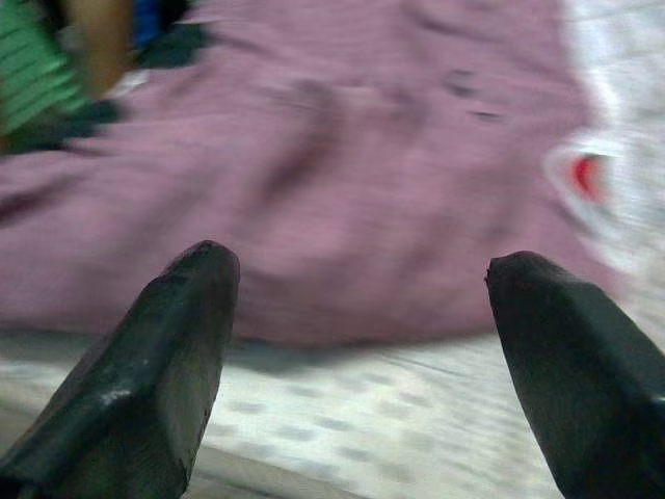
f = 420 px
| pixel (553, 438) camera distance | 74 mm |
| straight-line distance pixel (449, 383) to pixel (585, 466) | 155 mm |
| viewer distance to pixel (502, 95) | 345 mm |
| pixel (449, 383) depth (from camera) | 215 mm |
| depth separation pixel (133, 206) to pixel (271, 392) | 34 mm |
